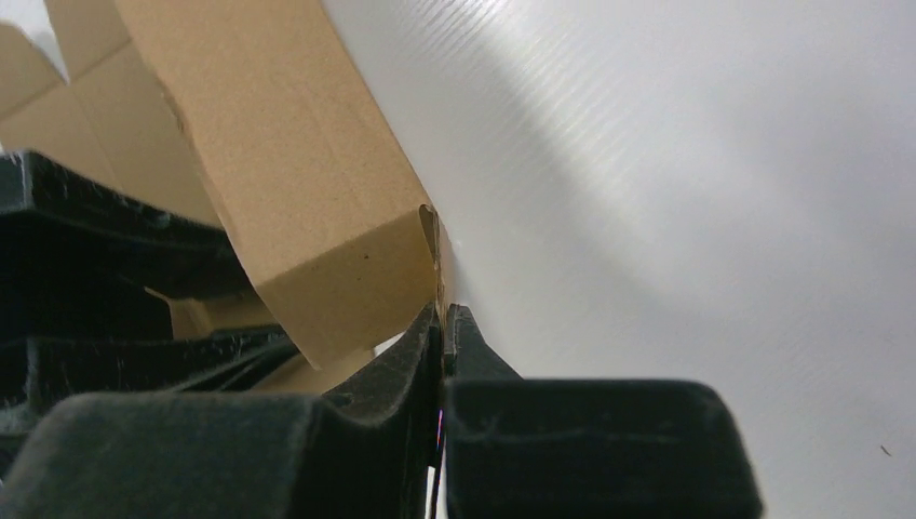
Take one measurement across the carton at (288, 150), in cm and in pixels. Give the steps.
Actual size ≈ 4.9 cm
Endpoints: (207, 193), (375, 105)
Apparent size = √((375 - 207)² + (193 - 105)²) = 190 px
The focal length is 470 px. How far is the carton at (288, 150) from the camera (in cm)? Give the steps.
Distance from the camera = focal length × actual size / apparent size = 470 × 4.9 / 190 = 12.1 cm
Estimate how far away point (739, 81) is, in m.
0.207
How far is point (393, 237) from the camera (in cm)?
11.7
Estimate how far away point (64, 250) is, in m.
0.147
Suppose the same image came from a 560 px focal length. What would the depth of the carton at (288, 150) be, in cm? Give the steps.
Distance from the camera = focal length × actual size / apparent size = 560 × 4.9 / 190 = 14.4 cm
